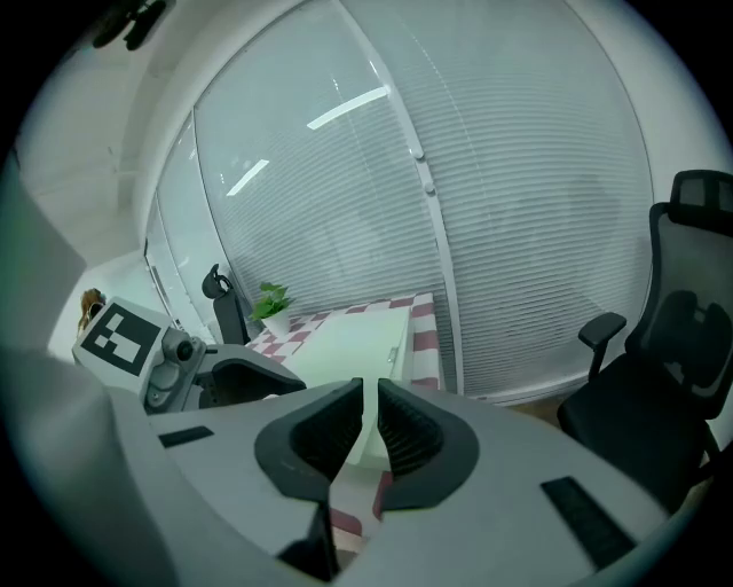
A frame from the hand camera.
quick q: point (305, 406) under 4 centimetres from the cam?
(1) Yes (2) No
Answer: 2
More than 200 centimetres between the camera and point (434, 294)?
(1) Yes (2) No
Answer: 2
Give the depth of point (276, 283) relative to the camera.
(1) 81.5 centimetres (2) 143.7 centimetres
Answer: 1
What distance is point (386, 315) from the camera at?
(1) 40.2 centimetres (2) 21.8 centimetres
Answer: 1
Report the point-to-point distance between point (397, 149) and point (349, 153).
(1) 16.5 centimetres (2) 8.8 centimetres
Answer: 1
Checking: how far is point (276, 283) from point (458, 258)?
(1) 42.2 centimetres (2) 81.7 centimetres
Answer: 2
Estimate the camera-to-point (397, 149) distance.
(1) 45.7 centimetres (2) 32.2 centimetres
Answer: 1
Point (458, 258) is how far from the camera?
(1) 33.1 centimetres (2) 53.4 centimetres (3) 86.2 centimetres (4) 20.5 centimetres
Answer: 2
